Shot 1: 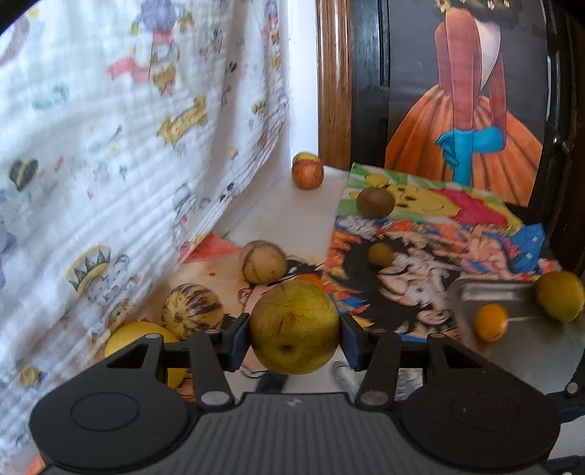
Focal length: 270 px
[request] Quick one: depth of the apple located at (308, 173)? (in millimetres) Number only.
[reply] 493
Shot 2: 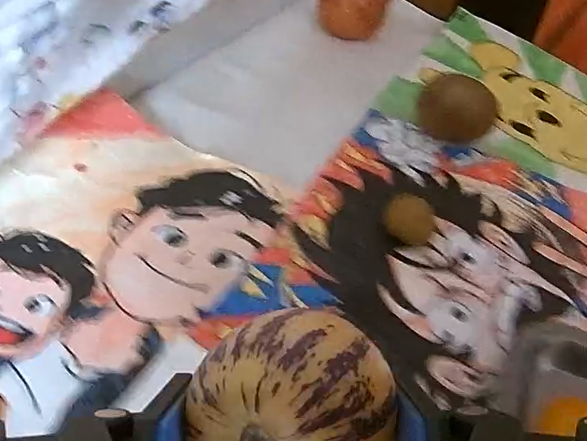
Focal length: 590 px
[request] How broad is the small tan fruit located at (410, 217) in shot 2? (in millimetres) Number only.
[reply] 30
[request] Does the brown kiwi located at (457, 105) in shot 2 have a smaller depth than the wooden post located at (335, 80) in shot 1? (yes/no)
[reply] Yes.
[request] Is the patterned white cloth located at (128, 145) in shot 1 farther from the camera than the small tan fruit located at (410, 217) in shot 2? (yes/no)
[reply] No.
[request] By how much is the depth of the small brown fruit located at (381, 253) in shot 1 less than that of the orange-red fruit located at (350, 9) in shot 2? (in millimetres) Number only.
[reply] 202
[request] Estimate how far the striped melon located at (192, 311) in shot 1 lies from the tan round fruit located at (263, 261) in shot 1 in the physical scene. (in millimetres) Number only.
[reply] 96
